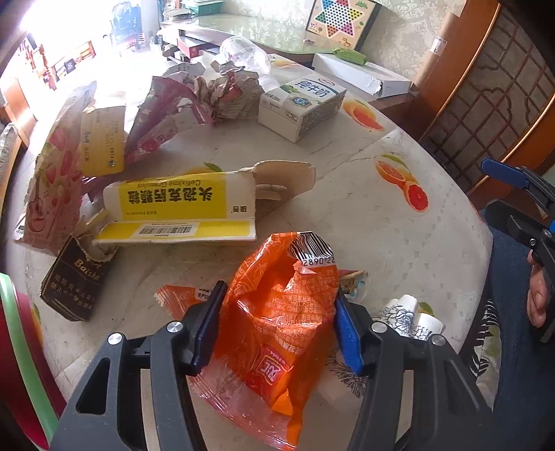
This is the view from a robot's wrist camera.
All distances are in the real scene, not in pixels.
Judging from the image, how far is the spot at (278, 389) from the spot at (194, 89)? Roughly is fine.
9 inches
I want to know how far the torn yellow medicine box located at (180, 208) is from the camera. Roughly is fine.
5 inches
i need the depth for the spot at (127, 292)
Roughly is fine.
5 inches
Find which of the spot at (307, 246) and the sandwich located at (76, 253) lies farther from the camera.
not in this picture
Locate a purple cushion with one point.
not found
